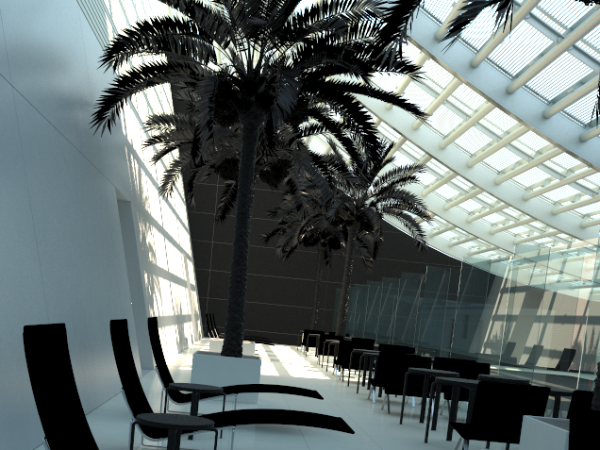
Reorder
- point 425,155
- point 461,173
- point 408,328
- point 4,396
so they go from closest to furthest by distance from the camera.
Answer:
point 4,396 < point 408,328 < point 461,173 < point 425,155

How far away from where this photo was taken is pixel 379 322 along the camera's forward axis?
918 inches

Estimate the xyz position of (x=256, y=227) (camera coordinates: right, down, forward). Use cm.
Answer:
(-194, 15, 3726)

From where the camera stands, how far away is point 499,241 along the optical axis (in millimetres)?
31212

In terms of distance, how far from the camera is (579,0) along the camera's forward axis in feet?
25.4

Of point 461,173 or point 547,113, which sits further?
point 461,173

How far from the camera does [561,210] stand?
24460mm

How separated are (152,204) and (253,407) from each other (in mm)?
10407

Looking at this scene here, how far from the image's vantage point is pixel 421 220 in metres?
35.1

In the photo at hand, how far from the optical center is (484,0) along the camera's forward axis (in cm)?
903

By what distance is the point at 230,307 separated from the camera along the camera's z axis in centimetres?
1238

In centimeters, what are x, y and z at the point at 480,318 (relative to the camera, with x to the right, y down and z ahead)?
(323, 166, 1490)

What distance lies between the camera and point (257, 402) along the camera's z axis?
11.7 m

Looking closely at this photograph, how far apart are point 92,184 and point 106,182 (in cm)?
136

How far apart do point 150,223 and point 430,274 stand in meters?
6.61

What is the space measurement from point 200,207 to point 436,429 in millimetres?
27347

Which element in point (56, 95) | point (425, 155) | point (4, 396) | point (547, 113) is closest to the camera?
point (4, 396)

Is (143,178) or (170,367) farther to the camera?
(143,178)

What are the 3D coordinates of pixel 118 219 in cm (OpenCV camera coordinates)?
(-306, -10, 1412)

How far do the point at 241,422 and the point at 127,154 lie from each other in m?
11.3

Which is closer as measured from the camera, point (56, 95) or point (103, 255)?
point (56, 95)

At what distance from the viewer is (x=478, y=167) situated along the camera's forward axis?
25.2 m

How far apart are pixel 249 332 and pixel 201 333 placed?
2646mm
